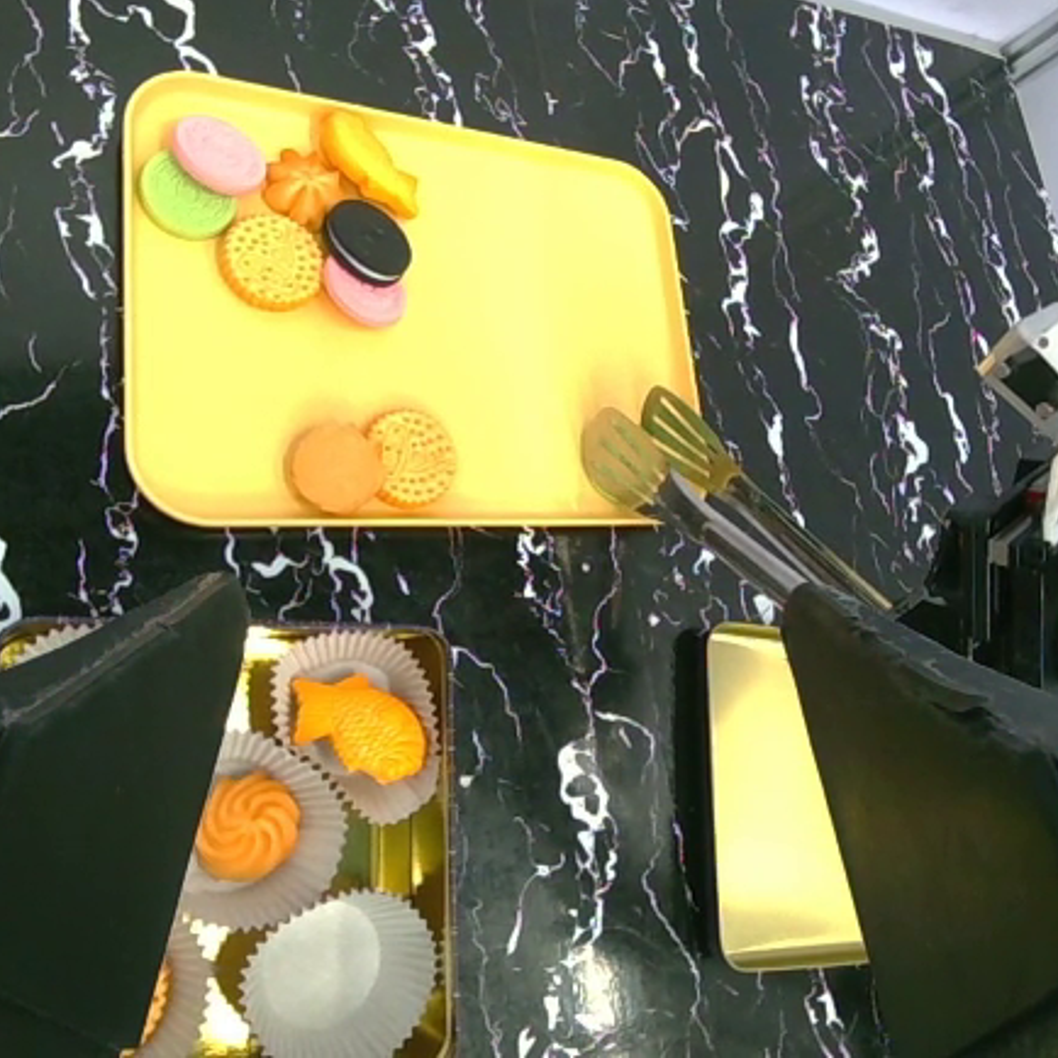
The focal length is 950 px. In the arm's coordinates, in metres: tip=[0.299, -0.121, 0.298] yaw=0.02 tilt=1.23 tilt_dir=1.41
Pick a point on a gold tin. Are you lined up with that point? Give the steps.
Gold tin: pixel (786, 910)
Spot straight below the gripper: (192, 719)
Error right in the picture ≈ 0.314 m
Error up in the picture ≈ -0.083 m
Picture right, in the arm's axes = (cos(yaw), sin(yaw)) = (cos(0.02), sin(0.02)) = (1.000, 0.020)
Picture up, in the arm's axes = (-sin(yaw), cos(yaw)) = (-0.020, 1.000)
Move = error right × picture right + error up × picture up = 0.314 × (1.000, 0.020) + (-0.083) × (-0.020, 1.000) = (0.316, -0.077) m
New position = tip + move = (0.299, -0.121) + (0.316, -0.077) = (0.615, -0.198) m
Length of the move = √(0.316² + (-0.077)²) = 0.325 m
Lined up (within 0.02 m)? 0.325 ≥ 0.02, so no
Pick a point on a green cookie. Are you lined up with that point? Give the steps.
Green cookie: pixel (196, 215)
Spot straight below the gripper: (192, 719)
Error right in the picture ≈ -0.029 m
Error up in the picture ≈ 0.224 m
Picture right, in the arm's axes = (cos(yaw), sin(yaw)) = (cos(0.02), sin(0.02)) = (1.000, 0.020)
Picture up, in the arm's axes = (-sin(yaw), cos(yaw)) = (-0.020, 1.000)
Move = error right × picture right + error up × picture up = -0.029 × (1.000, 0.020) + 0.224 × (-0.020, 1.000) = (-0.033, 0.223) m
New position = tip + move = (0.299, -0.121) + (-0.033, 0.223) = (0.266, 0.102) m
Length of the move = √((-0.033)² + 0.223²) = 0.225 m
Lined up (within 0.02 m)? 0.225 ≥ 0.02, so no
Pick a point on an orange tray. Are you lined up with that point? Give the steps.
Orange tray: pixel (542, 320)
Spot straight below the gripper: (192, 719)
Error right in the picture ≈ 0.158 m
Error up in the picture ≈ 0.222 m
Picture right, in the arm's axes = (cos(yaw), sin(yaw)) = (cos(0.02), sin(0.02)) = (1.000, 0.020)
Picture up, in the arm's axes = (-sin(yaw), cos(yaw)) = (-0.020, 1.000)
Move = error right × picture right + error up × picture up = 0.158 × (1.000, 0.020) + 0.222 × (-0.020, 1.000) = (0.154, 0.225) m
New position = tip + move = (0.299, -0.121) + (0.154, 0.225) = (0.453, 0.104) m
Length of the move = √(0.154² + 0.225²) = 0.273 m
Lined up (within 0.02 m)? 0.273 ≥ 0.02, so no
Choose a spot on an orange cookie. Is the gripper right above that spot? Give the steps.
Orange cookie: pixel (271, 259)
Spot straight below the gripper: (192, 719)
Error right in the picture ≈ 0.007 m
Error up in the picture ≈ 0.210 m
Picture right, in the arm's axes = (cos(yaw), sin(yaw)) = (cos(0.02), sin(0.02)) = (1.000, 0.020)
Picture up, in the arm's axes = (-sin(yaw), cos(yaw)) = (-0.020, 1.000)
Move = error right × picture right + error up × picture up = 0.007 × (1.000, 0.020) + 0.210 × (-0.020, 1.000) = (0.003, 0.210) m
New position = tip + move = (0.299, -0.121) + (0.003, 0.210) = (0.302, 0.089) m
Length of the move = √(0.003² + 0.210²) = 0.210 m
Lined up (within 0.02 m)? 0.210 ≥ 0.02, so no
